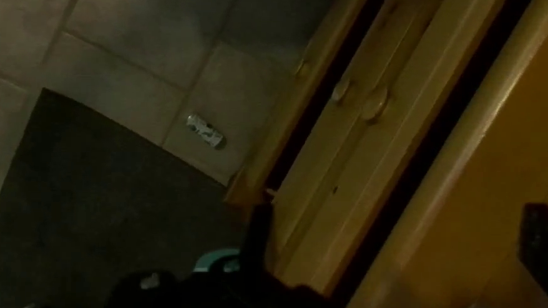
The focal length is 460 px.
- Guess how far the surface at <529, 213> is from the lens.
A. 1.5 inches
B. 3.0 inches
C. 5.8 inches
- C
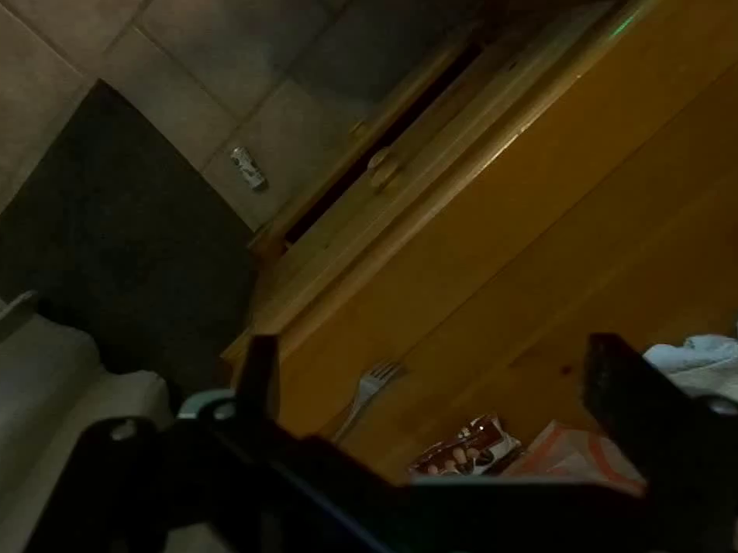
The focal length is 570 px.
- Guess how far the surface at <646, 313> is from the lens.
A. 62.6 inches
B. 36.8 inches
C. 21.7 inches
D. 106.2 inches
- C
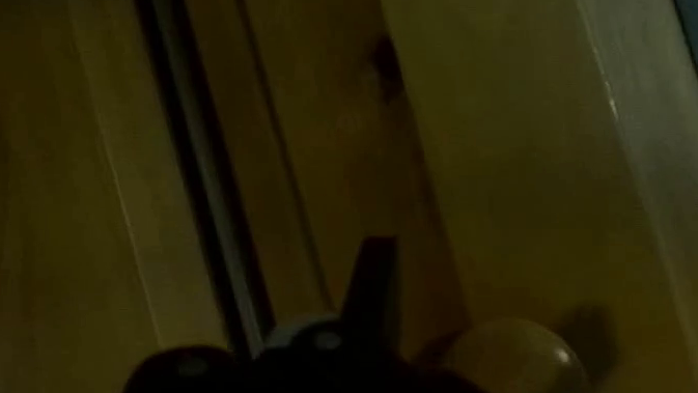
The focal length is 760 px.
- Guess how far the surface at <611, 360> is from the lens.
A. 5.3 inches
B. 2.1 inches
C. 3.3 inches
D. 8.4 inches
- D
